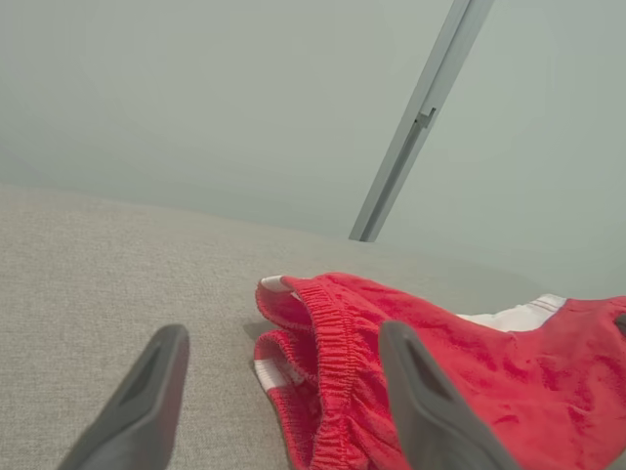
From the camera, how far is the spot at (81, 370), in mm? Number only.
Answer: 215
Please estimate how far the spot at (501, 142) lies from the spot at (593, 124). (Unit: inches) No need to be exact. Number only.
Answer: 8
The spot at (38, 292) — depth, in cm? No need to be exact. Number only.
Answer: 25
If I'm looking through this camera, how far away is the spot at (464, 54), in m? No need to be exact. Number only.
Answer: 0.81
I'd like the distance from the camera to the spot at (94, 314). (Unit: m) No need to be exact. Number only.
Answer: 0.25
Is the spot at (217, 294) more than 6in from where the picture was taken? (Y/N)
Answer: Y
